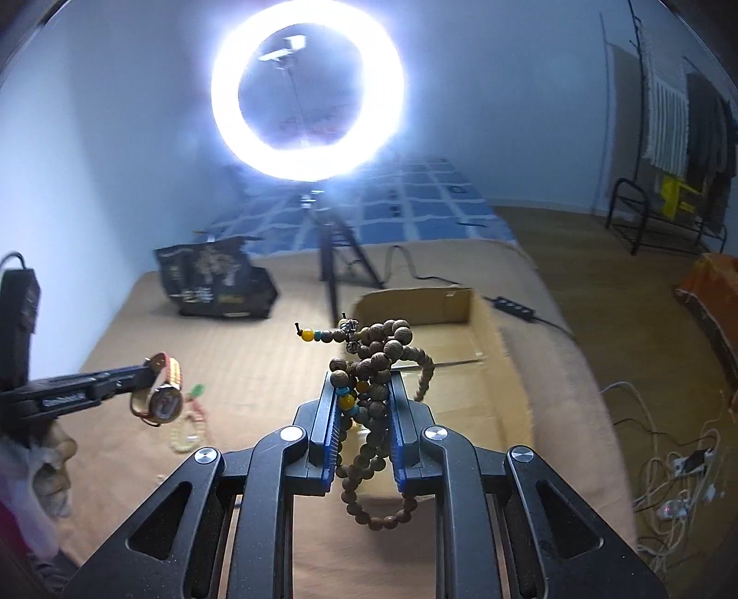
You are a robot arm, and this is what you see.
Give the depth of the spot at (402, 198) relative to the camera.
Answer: 0.863 m
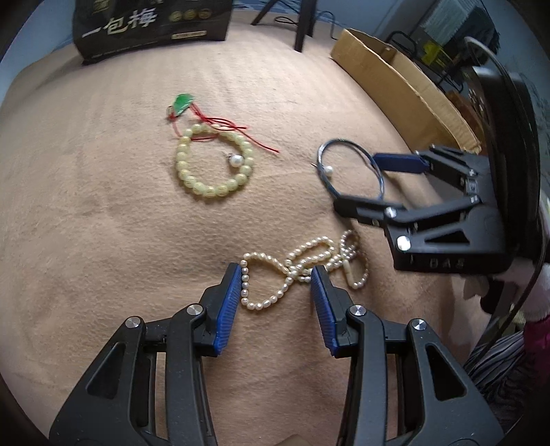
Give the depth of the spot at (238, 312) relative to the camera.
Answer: 0.109 m
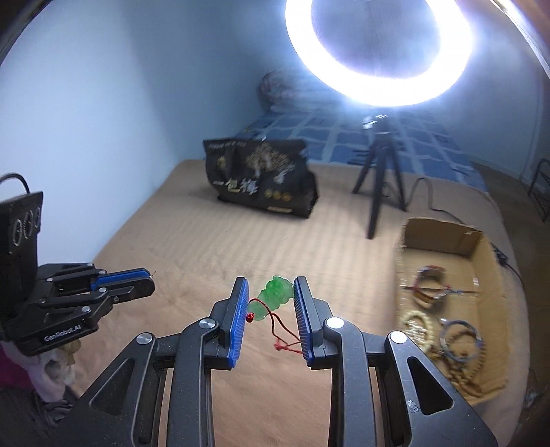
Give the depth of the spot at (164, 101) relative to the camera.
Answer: 0.520 m
